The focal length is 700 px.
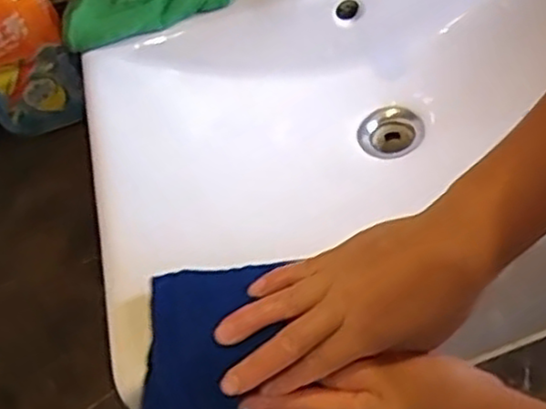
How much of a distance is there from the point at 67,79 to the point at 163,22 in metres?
0.161

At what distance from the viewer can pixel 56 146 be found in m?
0.748

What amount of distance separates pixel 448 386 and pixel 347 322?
6.5 cm

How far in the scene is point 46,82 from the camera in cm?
73.1

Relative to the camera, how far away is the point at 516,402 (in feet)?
1.164

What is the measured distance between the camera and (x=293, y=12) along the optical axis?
0.626 meters

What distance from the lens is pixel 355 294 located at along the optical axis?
38.0 centimetres

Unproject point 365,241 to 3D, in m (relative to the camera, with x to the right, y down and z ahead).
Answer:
(0.055, 0.021, 0.403)

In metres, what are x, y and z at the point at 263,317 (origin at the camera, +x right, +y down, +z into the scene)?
(-0.002, 0.063, 0.406)

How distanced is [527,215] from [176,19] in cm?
38.1

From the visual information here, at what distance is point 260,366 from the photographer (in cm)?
40.3

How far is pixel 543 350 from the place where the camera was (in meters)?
0.499

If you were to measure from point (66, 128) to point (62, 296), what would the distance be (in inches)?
7.89

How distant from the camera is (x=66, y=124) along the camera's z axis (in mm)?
771

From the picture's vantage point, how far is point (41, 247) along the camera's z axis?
68.0cm

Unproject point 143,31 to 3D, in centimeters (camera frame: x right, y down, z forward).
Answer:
(-10.5, -14.9, 62.3)
